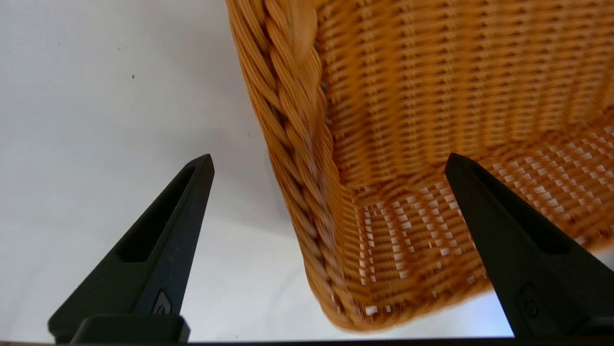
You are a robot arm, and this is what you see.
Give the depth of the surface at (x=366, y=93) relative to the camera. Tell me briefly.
185 millimetres, roughly.
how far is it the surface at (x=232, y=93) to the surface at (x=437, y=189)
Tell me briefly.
The distance is about 152 millimetres.
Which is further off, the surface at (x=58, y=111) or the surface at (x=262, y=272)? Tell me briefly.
Looks like the surface at (x=262, y=272).
